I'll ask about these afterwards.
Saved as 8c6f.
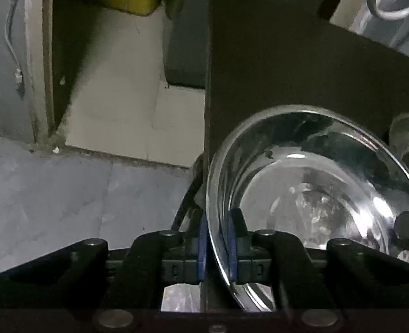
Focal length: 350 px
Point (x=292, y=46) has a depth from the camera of 37.3 centimetres.
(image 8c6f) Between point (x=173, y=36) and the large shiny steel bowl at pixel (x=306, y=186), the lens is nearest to the large shiny steel bowl at pixel (x=306, y=186).
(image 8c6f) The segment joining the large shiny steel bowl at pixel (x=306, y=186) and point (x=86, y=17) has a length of 158.3 centimetres.
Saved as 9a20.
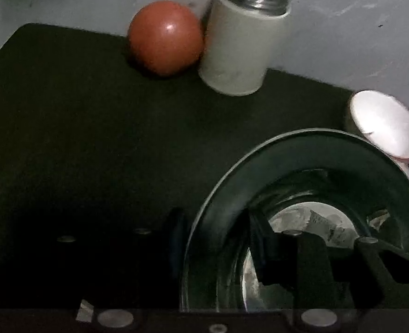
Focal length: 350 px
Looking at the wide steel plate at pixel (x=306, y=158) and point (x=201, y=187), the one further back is point (x=201, y=187).
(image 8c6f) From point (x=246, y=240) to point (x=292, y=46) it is 31.8 centimetres.
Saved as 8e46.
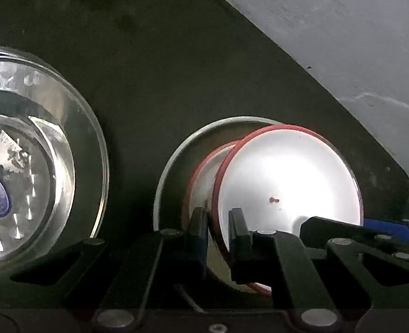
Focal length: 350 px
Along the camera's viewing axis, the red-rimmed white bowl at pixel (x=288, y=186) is 19.6 centimetres out.
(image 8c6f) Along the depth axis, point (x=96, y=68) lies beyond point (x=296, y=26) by 90.1 centimetres.
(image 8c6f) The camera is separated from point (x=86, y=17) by 147.5 centimetres.
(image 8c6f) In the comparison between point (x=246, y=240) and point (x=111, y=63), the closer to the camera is point (x=246, y=240).
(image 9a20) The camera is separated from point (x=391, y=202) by 17.0 centimetres.
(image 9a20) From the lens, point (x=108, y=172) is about 24.1 centimetres away.
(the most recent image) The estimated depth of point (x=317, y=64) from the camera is 31.7 centimetres.
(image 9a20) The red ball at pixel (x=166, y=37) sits 27.2 centimetres from the camera.
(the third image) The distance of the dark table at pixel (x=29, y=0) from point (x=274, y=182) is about 24.7 centimetres.
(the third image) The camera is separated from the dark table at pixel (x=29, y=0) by 24.5 centimetres.
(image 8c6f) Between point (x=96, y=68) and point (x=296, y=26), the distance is 107.6 centimetres.
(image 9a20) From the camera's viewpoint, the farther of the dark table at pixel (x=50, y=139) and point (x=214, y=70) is point (x=214, y=70).
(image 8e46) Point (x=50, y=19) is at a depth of 24.5 centimetres.
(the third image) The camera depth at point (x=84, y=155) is 20.0 centimetres.
